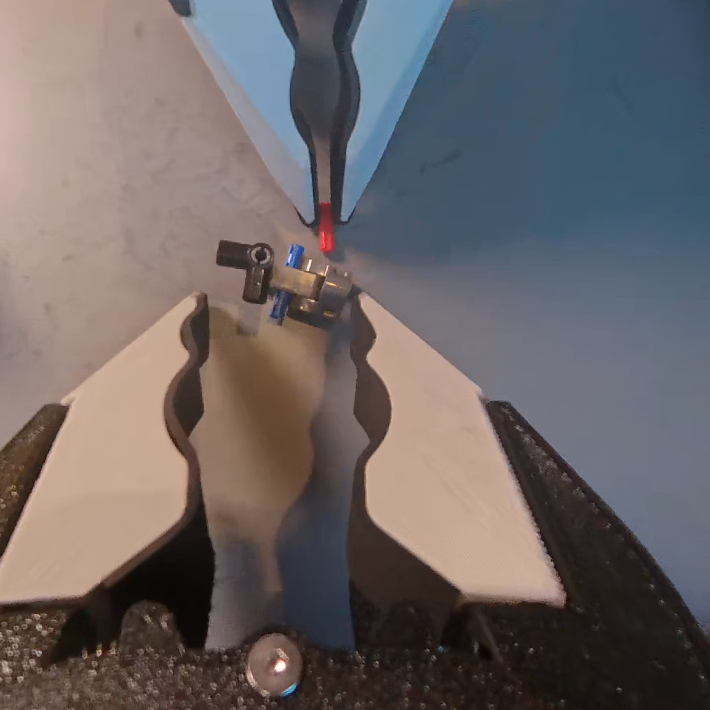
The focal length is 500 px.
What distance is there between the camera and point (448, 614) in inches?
2.64

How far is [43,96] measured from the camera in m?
0.149

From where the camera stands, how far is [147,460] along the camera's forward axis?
7.7 centimetres

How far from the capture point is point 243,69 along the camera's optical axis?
117 mm

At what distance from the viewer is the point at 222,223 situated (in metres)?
0.155

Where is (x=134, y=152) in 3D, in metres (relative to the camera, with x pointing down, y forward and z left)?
(-0.066, 0.152, 0.073)

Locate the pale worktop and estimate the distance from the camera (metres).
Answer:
[18, 16], 0.150 metres

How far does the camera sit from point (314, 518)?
0.490 feet

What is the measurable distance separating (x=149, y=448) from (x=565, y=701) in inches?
2.55

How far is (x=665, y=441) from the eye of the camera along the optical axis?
0.172m

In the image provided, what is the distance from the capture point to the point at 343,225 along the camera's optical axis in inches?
6.39

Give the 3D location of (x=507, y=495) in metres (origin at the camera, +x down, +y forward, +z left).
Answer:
(0.022, 0.080, -0.022)
